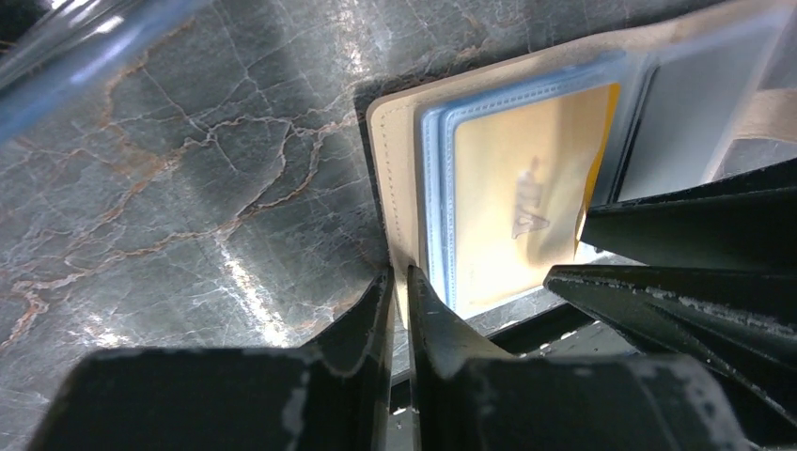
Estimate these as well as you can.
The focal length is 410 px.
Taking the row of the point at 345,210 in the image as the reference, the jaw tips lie below it.
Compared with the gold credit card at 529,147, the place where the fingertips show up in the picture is lower.
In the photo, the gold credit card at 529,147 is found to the right of the gripper.
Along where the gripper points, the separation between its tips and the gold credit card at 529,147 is 0.020 m.
